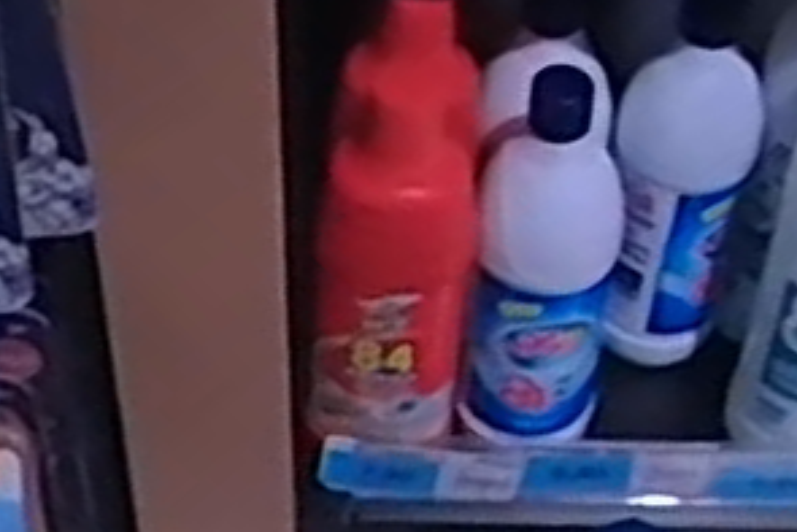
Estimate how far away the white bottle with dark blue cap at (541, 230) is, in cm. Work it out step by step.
Edge pixels: (566, 64), (529, 445)
Real size ≈ 17.1 cm
Size in the image = √((566 - 529)² + (445 - 64)²) = 383 px
Focal length ≈ 1730 px
Distance from the camera = focal length × real size / size in the image = 1730 × 17.1 / 383 = 77.2 cm
